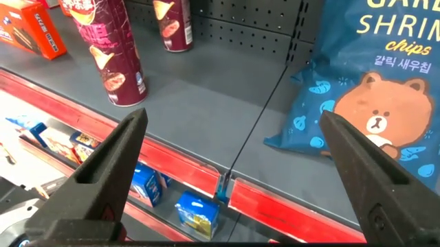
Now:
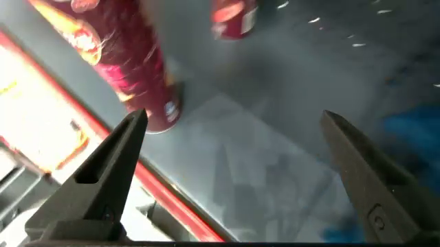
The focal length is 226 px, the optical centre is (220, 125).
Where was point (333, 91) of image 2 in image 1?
[257, 68]
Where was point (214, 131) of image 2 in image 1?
[175, 101]
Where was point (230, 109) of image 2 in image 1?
[185, 87]
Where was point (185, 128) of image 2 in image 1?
[152, 103]
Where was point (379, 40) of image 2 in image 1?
[272, 26]
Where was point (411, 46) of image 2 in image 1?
[289, 24]
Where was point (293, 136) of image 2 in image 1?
[234, 95]
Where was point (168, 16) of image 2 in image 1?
hidden
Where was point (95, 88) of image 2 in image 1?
[77, 91]
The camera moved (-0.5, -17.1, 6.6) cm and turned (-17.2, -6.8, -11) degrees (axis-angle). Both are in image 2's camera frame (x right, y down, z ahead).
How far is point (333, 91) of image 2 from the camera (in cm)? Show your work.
Match in image 1: (257, 68)
Lens distortion: small
Without the rotation = (257, 68) rotated by (17.2, 6.8, 11) degrees = (311, -3)
Parallax in y = -3 - 91 = -94 px
Pixels from centre = -3 - 125 = -128 px
Depth = (focal length * move down - pixels from centre * move ahead) / parallax = (226 * (-17.1) - (-128) * 6.6) / (-94) = (-3864.6 - (-844.8)) / (-94) = -3019.8 / (-94) = 32.1 cm
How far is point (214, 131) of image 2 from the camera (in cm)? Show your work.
Match in image 1: (175, 101)
Lens distortion: small
Without the rotation = (175, 101) rotated by (17.2, 6.8, 11) degrees = (212, 23)
Parallax in y = 23 - 131 = -108 px
Pixels from centre = 23 - 125 = -102 px
Depth = (focal length * move down - pixels from centre * move ahead) / parallax = (226 * (-17.1) - (-102) * 6.6) / (-108) = (-3864.6 - (-673.2)) / (-108) = -3191.4 / (-108) = 29.6 cm
